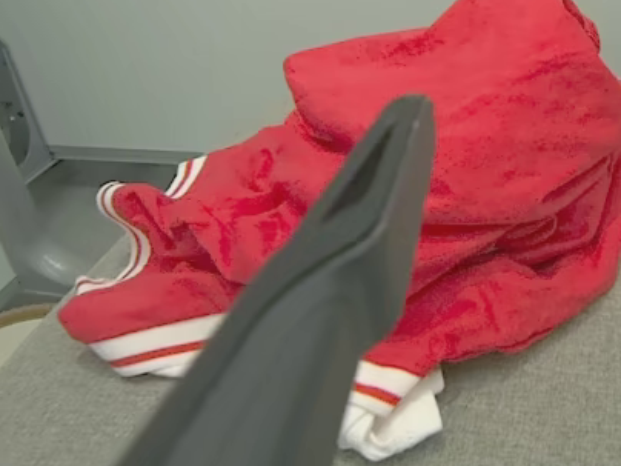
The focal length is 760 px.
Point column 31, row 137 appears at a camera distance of 1.112 meters.
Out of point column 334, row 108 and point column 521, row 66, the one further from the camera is point column 334, row 108.
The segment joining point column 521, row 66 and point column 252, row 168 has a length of 0.165 meters.
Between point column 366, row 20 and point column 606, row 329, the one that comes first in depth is point column 606, row 329.
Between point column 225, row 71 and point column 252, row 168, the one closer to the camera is point column 252, row 168.
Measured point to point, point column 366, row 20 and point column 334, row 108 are 0.524 meters apart.
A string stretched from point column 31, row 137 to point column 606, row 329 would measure 0.954 meters.
